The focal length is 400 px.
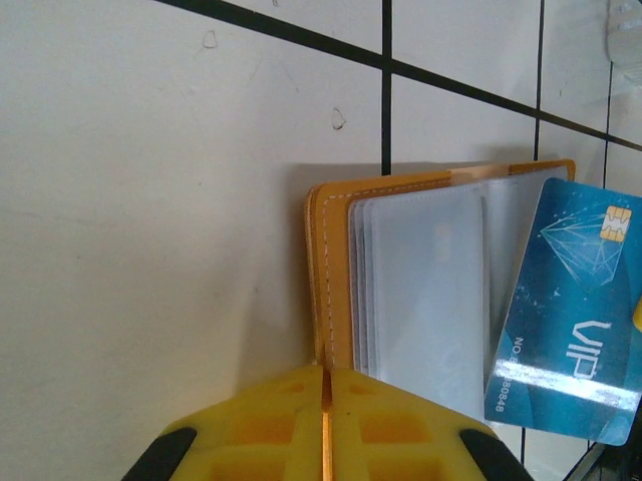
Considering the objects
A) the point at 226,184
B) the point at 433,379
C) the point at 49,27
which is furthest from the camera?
the point at 433,379

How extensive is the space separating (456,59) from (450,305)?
0.263 feet

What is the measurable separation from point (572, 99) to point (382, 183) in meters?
0.157

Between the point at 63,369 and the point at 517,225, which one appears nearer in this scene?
the point at 63,369

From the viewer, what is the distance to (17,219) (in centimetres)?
5.9

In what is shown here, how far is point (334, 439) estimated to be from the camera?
0.061 meters

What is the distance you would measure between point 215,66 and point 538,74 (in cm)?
15.2

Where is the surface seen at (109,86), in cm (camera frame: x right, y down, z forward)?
(-3.5, -2.6, 6.6)

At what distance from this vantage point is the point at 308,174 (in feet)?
0.308

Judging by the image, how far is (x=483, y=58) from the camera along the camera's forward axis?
0.460 ft

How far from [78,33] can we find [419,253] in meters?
0.084

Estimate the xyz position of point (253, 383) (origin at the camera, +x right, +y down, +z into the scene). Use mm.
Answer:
(-15, 31, 88)

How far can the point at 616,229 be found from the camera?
129 mm

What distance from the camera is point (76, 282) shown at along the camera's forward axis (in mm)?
65

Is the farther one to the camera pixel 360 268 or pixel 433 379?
pixel 433 379

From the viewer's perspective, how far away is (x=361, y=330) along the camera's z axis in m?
0.095

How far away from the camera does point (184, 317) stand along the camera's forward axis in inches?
3.04

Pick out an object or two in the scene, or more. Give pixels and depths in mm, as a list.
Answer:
- open tan-orange leather wallet [336, 272]: 90 mm
- bright blue credit card [567, 312]: 133 mm
